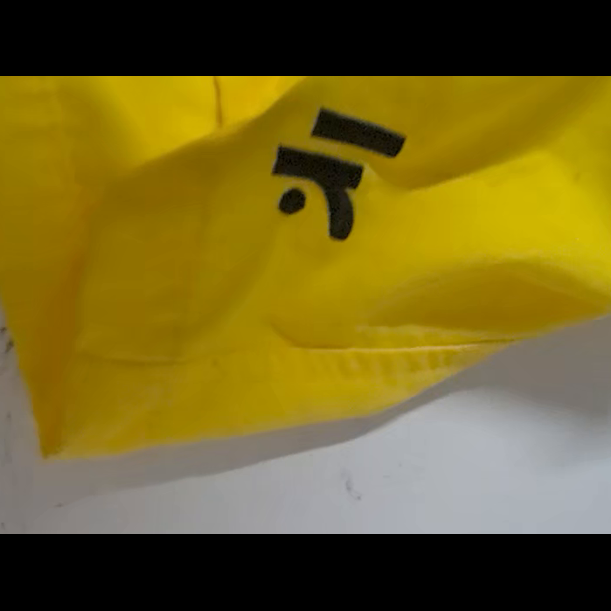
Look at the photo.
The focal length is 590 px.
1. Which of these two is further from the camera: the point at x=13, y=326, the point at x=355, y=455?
The point at x=355, y=455
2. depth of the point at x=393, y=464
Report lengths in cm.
Approximately 17.9 cm
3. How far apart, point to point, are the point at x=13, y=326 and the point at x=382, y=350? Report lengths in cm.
Approximately 9.0 cm
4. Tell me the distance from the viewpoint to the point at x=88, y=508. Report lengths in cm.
Approximately 14.8 cm
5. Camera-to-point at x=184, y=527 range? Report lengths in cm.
Approximately 15.8 cm
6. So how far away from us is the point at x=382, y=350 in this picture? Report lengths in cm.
Approximately 15.4 cm
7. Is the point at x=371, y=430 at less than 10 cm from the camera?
No
